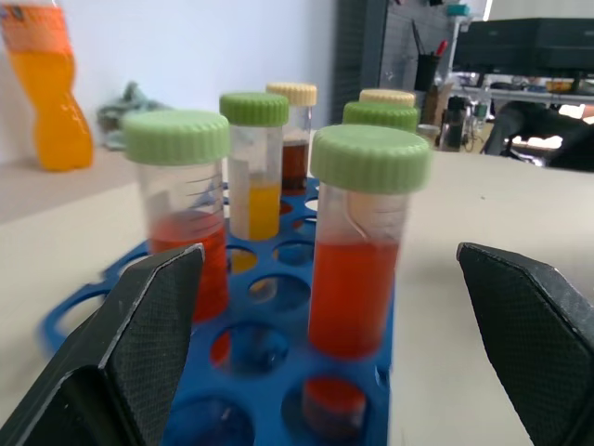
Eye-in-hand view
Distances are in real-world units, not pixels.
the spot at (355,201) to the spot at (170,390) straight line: 6.6 cm
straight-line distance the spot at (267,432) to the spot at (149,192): 8.4 cm
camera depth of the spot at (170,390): 7.4 cm
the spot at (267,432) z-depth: 10.2 cm
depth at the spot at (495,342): 8.2 cm
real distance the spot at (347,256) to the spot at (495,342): 4.7 cm
